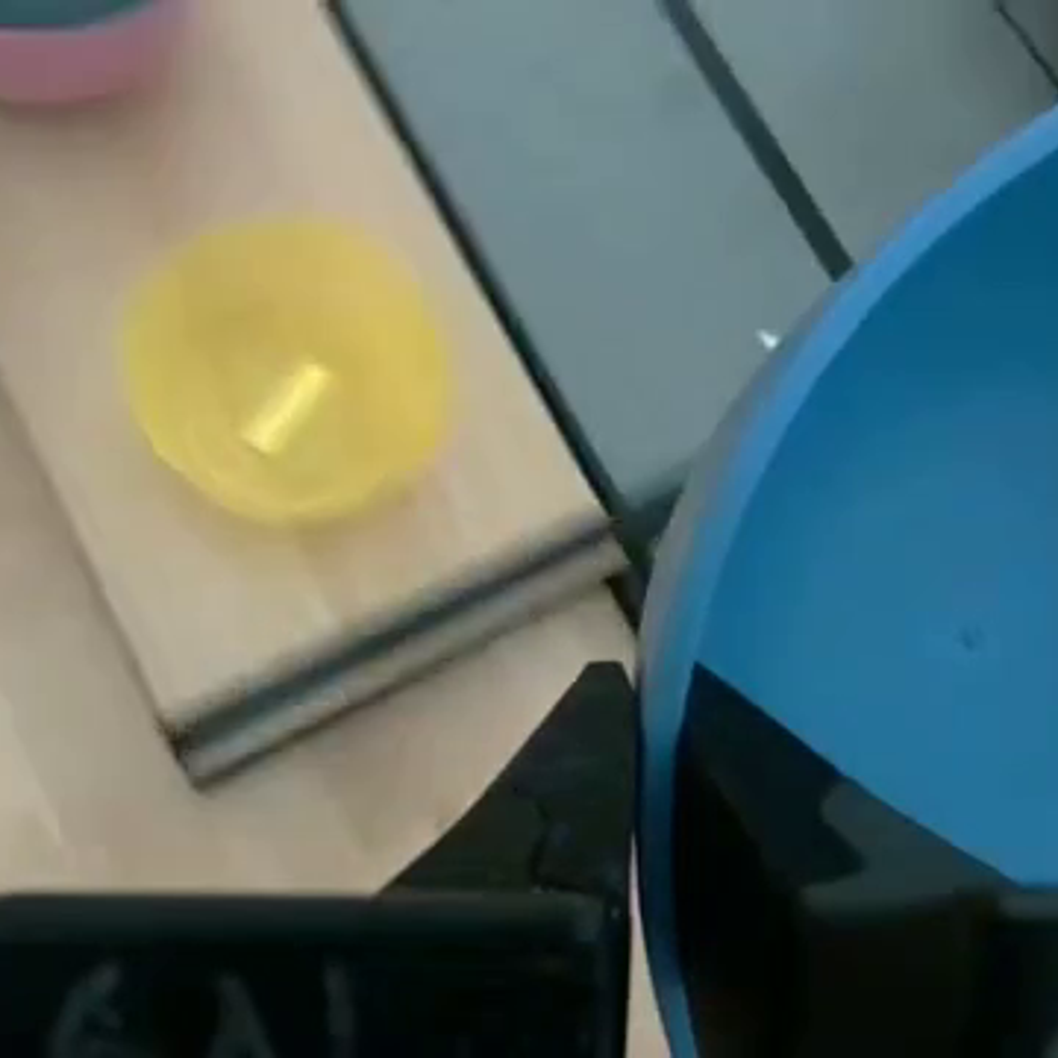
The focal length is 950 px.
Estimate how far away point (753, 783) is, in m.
0.073
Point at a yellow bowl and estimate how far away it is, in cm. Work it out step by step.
Pixel: (283, 342)
Edges: (124, 371), (448, 371)
Span in pixels = 448 - 124 = 324 px
Actual span ≈ 12.2 cm
Depth = focal length · actual span / span in pixels = 950 · 12.2 / 324 = 35.8 cm
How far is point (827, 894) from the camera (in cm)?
5.6
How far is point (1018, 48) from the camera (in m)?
2.080
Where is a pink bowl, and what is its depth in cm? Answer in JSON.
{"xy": [54, 63], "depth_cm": 34.4}
